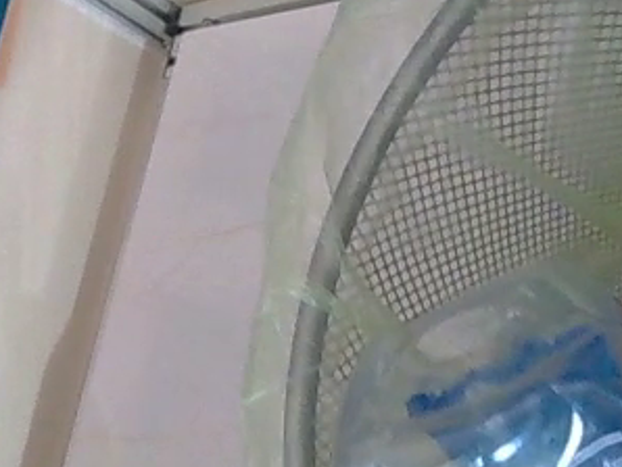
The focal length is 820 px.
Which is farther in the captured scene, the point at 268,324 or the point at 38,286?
the point at 38,286

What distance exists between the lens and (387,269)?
20.5 cm

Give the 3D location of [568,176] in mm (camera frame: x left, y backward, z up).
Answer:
(-67, -235, 14)

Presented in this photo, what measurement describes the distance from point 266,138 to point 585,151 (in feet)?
1.353

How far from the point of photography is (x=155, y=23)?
2.518ft

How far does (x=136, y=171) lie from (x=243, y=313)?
0.670ft

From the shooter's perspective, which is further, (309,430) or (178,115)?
(178,115)

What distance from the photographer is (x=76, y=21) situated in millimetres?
723

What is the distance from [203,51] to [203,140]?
0.086 meters

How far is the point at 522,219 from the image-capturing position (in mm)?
231

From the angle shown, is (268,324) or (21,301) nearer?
(268,324)

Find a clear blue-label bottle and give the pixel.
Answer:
(529,440)

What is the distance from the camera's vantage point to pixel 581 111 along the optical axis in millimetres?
225

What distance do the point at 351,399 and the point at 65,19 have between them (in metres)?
0.610

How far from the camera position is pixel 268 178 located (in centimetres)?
61.7

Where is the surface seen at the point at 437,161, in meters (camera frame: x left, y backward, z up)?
(-0.029, -0.208, 0.017)

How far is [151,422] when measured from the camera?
1.989ft

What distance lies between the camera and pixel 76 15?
723 mm
